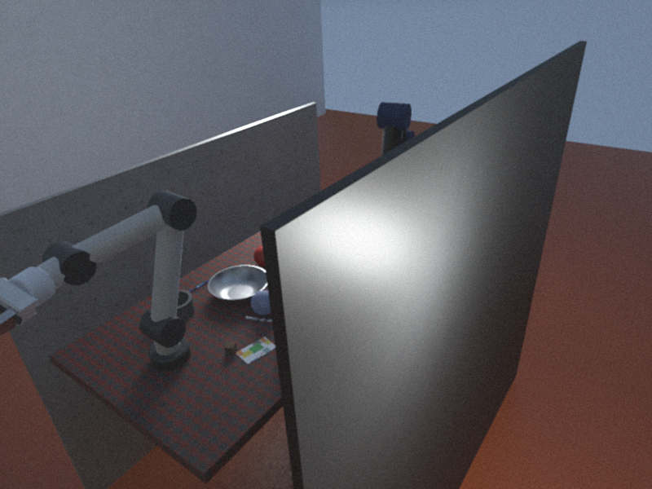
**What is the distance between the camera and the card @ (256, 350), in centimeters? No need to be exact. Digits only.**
117

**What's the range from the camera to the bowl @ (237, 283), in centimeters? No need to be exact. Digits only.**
143

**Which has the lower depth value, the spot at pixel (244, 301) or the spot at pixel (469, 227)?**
spot at pixel (469, 227)

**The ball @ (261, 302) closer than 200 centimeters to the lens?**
Yes

